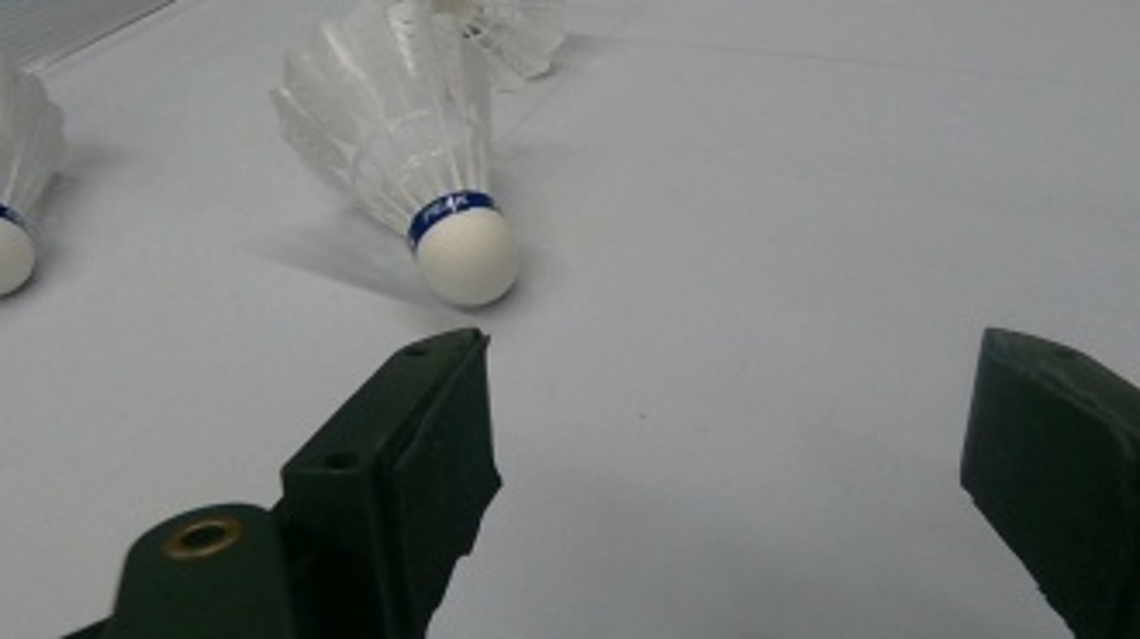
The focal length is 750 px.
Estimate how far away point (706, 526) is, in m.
0.145
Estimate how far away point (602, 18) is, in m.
0.317
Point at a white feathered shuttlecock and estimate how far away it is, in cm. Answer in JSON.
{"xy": [381, 98], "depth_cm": 19.2}
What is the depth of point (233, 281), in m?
0.216
